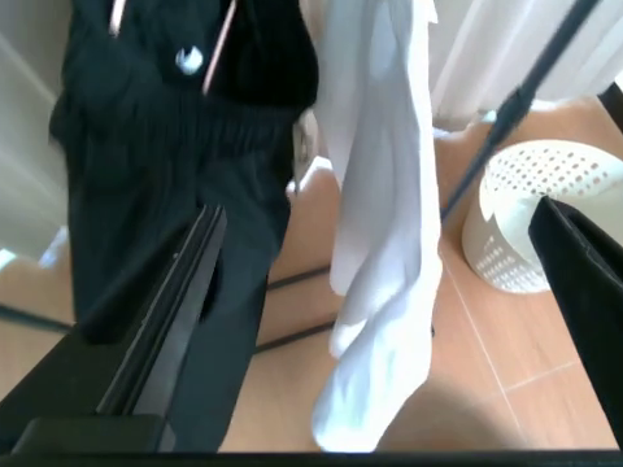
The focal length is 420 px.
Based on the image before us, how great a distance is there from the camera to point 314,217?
1259 millimetres

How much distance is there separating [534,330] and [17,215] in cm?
135.6

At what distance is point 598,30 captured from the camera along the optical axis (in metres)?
1.02

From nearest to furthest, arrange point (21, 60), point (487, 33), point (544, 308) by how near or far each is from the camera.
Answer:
point (21, 60)
point (487, 33)
point (544, 308)

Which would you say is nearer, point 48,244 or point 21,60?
point 21,60

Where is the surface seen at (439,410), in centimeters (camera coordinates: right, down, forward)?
(33.6, 46.4, 109.0)

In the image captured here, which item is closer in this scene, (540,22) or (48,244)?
(540,22)

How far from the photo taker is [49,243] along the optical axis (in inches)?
47.86

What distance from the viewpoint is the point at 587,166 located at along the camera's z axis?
103.6 centimetres

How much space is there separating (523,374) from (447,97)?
0.78 meters

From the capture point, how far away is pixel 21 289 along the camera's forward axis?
1.25m

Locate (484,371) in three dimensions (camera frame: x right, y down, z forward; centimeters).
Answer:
(47.0, 37.4, 111.7)

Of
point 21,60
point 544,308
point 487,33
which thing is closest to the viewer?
point 21,60

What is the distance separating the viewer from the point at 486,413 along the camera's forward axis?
1078 mm

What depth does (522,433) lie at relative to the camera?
3.449 feet

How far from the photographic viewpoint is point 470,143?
1.29 meters

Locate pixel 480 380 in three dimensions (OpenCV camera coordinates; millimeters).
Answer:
(456, 396, 1109)

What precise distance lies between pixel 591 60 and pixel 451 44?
1.740ft

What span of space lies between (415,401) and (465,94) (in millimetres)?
833

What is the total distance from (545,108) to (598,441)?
989mm

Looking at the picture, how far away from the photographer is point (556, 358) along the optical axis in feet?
3.65

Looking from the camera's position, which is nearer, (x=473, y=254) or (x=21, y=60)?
(x=21, y=60)

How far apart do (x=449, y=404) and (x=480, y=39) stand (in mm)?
905
